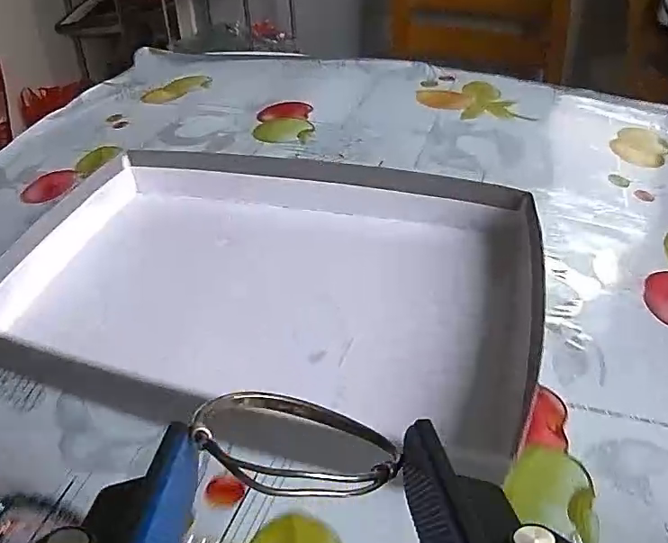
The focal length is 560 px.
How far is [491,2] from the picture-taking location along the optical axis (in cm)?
111.0

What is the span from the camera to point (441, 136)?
46.8 cm

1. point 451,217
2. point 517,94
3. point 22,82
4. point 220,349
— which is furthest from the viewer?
point 22,82

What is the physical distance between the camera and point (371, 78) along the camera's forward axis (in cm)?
58.3

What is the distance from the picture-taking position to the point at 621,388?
25.2 cm

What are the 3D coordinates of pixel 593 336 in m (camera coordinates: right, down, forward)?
(0.144, 0.034, 0.281)

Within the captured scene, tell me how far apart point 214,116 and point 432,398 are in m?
0.382

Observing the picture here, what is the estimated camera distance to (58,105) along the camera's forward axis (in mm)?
2099

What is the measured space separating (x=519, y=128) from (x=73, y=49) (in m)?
2.596

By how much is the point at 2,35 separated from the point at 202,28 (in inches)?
47.76

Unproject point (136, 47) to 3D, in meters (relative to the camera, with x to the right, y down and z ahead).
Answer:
(-0.914, -1.074, 2.358)

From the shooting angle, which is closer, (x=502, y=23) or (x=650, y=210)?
(x=650, y=210)

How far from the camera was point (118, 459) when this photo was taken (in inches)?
9.16

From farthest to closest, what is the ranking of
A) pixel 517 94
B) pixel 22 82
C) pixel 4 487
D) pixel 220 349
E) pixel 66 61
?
pixel 66 61 → pixel 22 82 → pixel 517 94 → pixel 220 349 → pixel 4 487

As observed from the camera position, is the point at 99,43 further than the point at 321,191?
Yes

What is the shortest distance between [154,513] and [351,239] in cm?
28.3

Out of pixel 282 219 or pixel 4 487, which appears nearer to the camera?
pixel 4 487

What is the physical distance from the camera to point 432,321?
291mm

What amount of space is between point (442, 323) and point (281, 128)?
27.8 centimetres

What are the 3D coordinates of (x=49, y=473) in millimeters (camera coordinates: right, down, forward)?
(-134, 95, 225)

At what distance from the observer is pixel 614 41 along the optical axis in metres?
1.060

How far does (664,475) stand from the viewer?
211 mm

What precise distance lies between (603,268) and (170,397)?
26.8 centimetres
